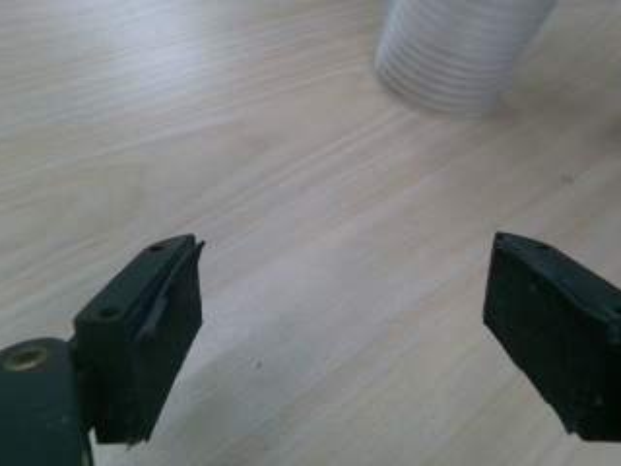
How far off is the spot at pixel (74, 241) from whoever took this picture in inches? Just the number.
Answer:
5.9
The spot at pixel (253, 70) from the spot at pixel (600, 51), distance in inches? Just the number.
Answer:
9.4
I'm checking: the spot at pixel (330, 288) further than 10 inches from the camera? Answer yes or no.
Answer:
No
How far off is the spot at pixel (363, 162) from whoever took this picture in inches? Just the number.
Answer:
7.6
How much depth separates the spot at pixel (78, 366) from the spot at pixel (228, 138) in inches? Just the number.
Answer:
4.9
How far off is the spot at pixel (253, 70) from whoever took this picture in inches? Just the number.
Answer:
8.4
